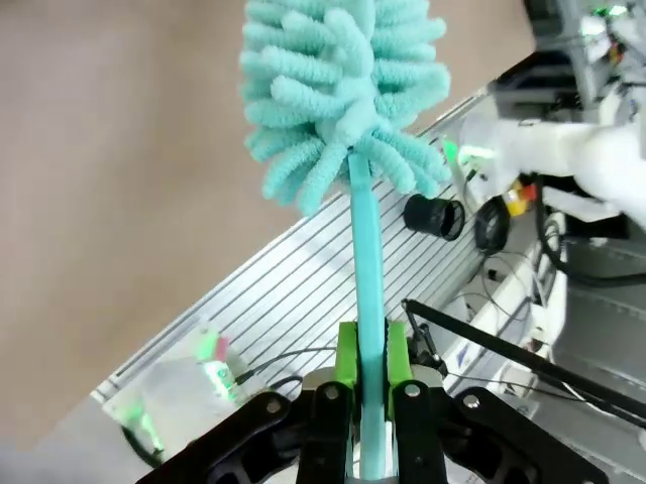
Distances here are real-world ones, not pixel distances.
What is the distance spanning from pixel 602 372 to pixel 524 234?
2180 millimetres

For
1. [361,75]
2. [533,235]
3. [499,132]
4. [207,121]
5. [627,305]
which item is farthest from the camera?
[627,305]

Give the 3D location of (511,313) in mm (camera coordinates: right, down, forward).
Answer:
(509, 179, 898)

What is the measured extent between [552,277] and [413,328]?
2.074ft

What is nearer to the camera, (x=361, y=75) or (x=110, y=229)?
(x=361, y=75)

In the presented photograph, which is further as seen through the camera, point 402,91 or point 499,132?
point 499,132

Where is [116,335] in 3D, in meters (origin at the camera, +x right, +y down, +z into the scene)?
(-0.230, 0.098, 0.354)

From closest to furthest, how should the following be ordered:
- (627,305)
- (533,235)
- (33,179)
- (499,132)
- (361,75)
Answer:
(361,75) → (33,179) → (499,132) → (533,235) → (627,305)

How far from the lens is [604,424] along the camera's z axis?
1.791 m

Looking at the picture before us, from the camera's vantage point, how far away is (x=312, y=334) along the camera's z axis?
2.246ft

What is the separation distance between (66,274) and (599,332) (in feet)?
11.103

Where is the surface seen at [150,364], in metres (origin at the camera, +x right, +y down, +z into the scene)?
(-0.275, 0.186, 0.517)

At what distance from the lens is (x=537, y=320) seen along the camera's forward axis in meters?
1.012

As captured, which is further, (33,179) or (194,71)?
(194,71)

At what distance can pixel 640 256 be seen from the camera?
248.4cm

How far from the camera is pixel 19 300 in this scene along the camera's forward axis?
0.930 feet

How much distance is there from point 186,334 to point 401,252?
0.464 metres

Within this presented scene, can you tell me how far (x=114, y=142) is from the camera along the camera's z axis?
1.016 feet

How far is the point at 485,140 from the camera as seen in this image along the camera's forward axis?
733mm

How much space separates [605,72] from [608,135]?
162.7cm

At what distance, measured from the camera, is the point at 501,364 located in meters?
0.953

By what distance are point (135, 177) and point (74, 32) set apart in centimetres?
17.0

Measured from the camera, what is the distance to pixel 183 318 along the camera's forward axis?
53.8 cm
